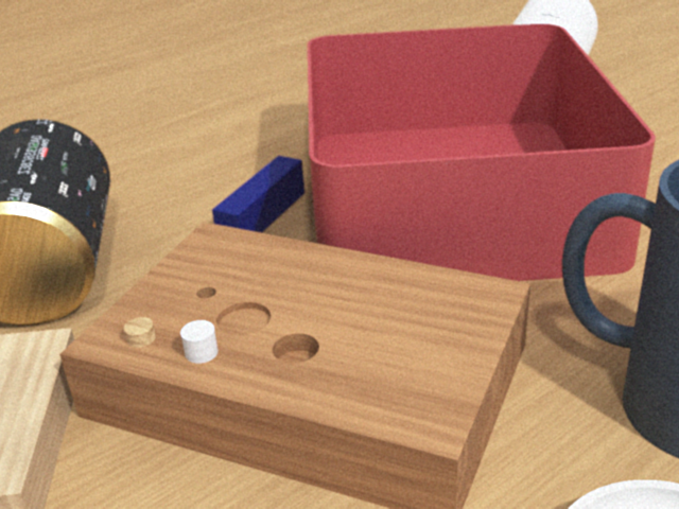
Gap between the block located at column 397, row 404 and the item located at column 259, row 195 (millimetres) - 30 millimetres
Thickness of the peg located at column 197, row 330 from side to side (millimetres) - 14 millimetres
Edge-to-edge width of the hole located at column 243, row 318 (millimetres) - 25 millimetres
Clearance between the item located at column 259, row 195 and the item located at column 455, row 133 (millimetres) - 8 millimetres
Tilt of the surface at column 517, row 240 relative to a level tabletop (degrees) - 90°
